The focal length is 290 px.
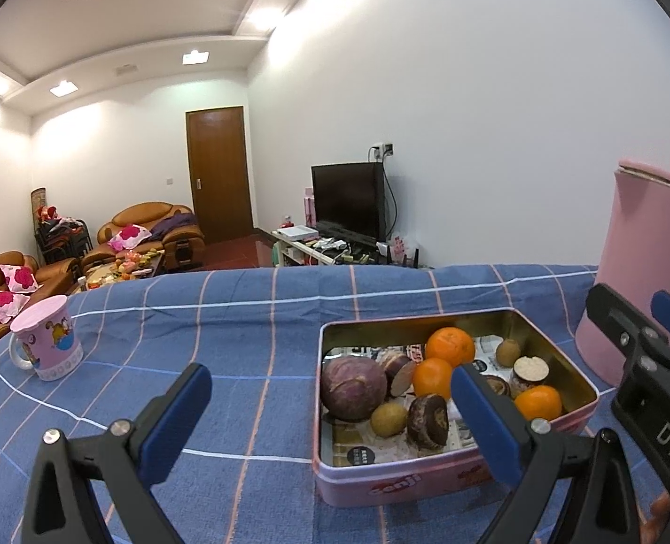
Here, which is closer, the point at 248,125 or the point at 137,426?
the point at 137,426

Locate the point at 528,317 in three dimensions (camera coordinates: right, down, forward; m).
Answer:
(0.228, 0.050, 0.279)

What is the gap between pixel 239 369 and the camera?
0.264 m

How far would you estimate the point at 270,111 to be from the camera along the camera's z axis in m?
3.079

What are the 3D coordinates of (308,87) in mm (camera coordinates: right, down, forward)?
(-230, -1671, 2205)

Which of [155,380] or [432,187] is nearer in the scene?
[155,380]

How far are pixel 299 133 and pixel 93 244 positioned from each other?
10.953 ft

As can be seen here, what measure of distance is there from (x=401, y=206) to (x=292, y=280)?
4.541 ft

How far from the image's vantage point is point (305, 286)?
1.049 feet

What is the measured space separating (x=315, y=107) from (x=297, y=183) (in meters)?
0.842

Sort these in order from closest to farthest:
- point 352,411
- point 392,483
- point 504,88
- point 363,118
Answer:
point 392,483 < point 352,411 < point 504,88 < point 363,118

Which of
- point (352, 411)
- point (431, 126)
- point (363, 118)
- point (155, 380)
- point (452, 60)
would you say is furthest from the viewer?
point (363, 118)

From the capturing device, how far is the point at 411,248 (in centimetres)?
158.6

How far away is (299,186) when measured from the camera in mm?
2762

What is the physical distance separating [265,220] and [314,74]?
2353 millimetres

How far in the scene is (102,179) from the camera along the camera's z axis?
9.699ft

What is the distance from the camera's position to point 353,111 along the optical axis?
5.801 ft

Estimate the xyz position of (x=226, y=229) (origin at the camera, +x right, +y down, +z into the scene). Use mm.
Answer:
(-1686, -670, 4242)

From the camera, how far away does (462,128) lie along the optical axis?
110.0cm

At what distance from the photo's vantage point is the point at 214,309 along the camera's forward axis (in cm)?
30.9

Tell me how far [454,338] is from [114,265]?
2.301m

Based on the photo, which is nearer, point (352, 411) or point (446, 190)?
point (352, 411)

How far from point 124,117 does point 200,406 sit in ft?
15.501
